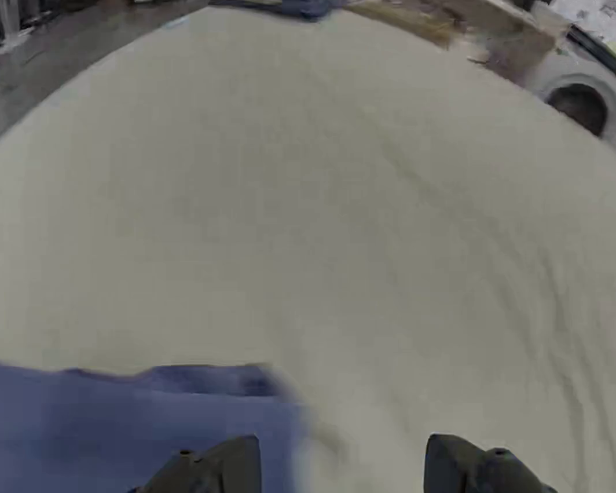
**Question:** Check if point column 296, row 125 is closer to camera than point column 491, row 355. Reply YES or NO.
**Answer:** NO

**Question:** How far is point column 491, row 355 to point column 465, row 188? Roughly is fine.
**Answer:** around 205 millimeters

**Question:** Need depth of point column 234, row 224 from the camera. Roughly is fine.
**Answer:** around 267 millimeters

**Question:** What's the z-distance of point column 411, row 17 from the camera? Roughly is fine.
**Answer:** around 1465 millimeters

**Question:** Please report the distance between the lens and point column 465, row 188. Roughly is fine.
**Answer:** around 359 millimeters

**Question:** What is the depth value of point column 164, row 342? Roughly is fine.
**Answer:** around 201 millimeters

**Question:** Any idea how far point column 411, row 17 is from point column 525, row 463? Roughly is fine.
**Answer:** around 1947 millimeters

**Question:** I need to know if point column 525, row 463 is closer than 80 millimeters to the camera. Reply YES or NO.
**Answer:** NO

